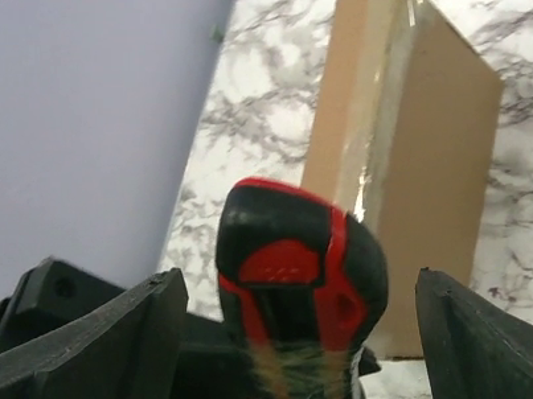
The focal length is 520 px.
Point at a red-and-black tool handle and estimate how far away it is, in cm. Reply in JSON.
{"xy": [302, 267], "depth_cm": 10.7}
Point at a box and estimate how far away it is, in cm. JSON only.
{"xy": [404, 127], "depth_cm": 35.8}
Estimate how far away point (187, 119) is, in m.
0.854
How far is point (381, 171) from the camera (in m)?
0.341
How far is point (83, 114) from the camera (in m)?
0.736
